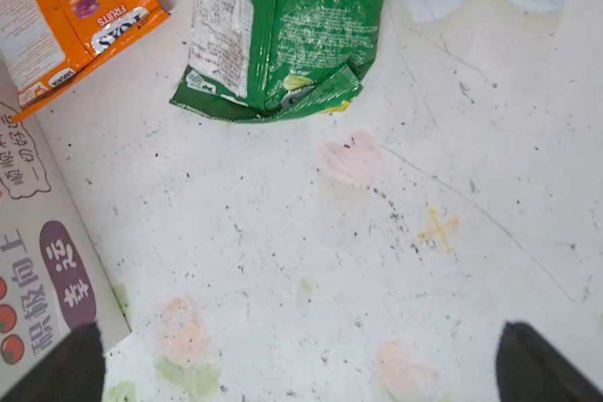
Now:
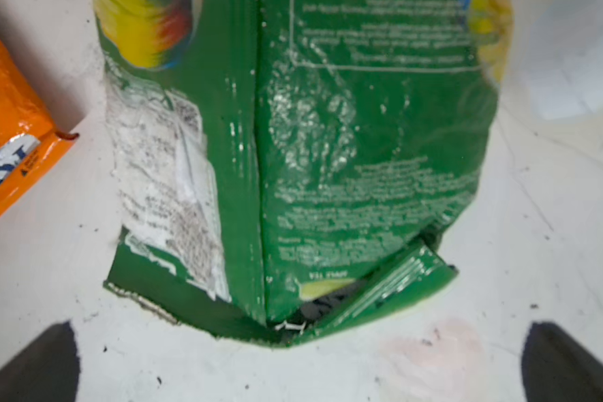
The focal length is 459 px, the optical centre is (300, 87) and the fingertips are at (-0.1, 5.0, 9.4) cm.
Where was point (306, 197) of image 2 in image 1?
[294, 21]
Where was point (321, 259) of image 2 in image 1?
[297, 62]
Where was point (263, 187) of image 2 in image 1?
[276, 13]
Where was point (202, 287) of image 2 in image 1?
[229, 97]
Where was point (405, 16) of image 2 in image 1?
out of view
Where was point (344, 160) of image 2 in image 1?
[313, 3]
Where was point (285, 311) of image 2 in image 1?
[275, 101]
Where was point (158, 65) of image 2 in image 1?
out of view
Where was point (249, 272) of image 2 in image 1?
[260, 69]
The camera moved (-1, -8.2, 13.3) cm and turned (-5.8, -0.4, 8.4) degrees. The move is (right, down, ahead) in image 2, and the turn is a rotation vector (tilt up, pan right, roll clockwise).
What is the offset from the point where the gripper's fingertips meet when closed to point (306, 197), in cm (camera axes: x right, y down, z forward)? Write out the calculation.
Same point in image 1: (294, 21)
Lens distortion: small, but non-square pixels can throw off triangulation
Depth ≈ 11.1 cm
Right of the camera ≈ 0.1 cm
Down from the camera ≈ 2.5 cm
Offset = (right, down, depth) − fingertips = (0.1, 2.5, 11.1) − (-0.1, 5.0, 9.4) = (0.2, -2.5, 1.7) cm
Would closing now pinch that exact spot? no
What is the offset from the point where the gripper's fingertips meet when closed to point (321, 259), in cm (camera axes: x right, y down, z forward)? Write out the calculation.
Same point in image 1: (297, 62)
Lens distortion: small
Without the rotation = (297, 62) rotated by (5.8, 0.4, -8.4) degrees = (293, 16)
Disparity in y = 16 − 259 = -243 px
Pixels from centre = 16 − 87 = -71 px
Depth = (focal length × move down − pixels from centre × move ahead) ÷ disparity = (459 × (-8.2) − (-71) × 13.3) ÷ (-243) = (-3763.8 − (-944.3)) ÷ (-243) = -2819.5 ÷ (-243) = 11.6 cm
Right of the camera ≈ 0.5 cm
Down from the camera ≈ 4.1 cm
Offset = (right, down, depth) − fingertips = (0.5, 4.1, 11.6) − (-0.1, 5.0, 9.4) = (0.6, -0.9, 2.2) cm
Would closing now pinch that exact spot? no
